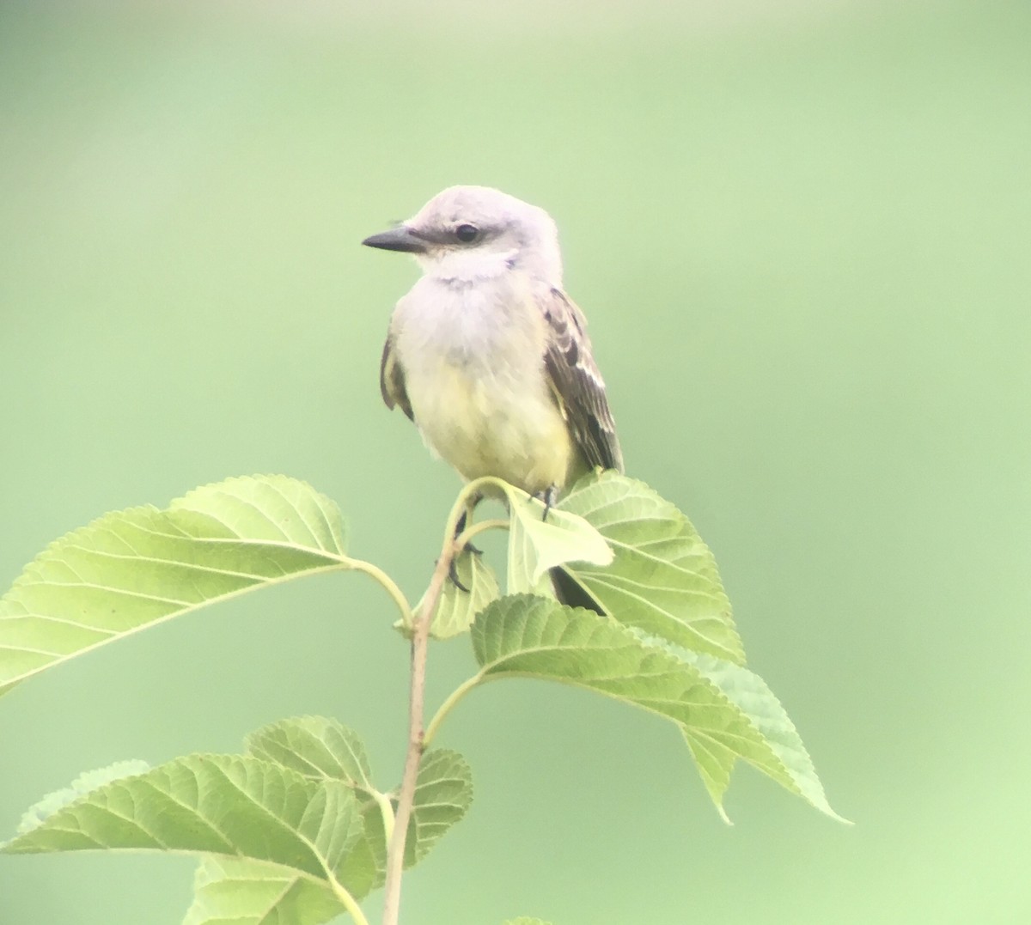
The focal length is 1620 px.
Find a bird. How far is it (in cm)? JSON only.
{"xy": [495, 346], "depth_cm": 52.6}
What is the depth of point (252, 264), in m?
0.733
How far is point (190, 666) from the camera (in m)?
0.716
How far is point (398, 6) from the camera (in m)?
0.731
